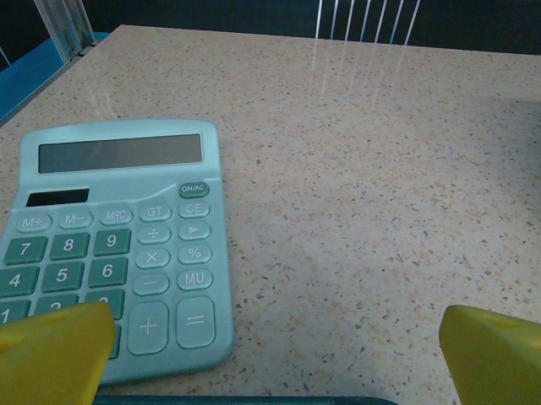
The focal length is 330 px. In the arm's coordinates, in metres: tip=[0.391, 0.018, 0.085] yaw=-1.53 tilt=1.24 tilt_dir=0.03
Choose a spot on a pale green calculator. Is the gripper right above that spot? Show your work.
Pale green calculator: at (119, 245)
Going straight down, the gripper lands at: (267, 393)
Gap right in the picture ≈ -0.081 m
Gap up in the picture ≈ 0.061 m
Picture right, in the arm's axes = (cos(yaw), sin(yaw)) = (cos(-1.53), sin(-1.53)) = (0.041, -0.999)
Picture up, in the arm's axes = (-sin(yaw), cos(yaw)) = (0.999, 0.041)
Move = gap right · picture right + gap up · picture up = -0.081 · (0.041, -0.999) + 0.061 · (0.999, 0.041) = (0.058, 0.083) m
Goal = tip + move = (0.391, 0.018) + (0.058, 0.083) = (0.449, 0.101) m
Distance to move = √(0.058² + 0.083²) = 0.101 m
Lined up (within 0.02 m)? 0.101 ≥ 0.02, so no
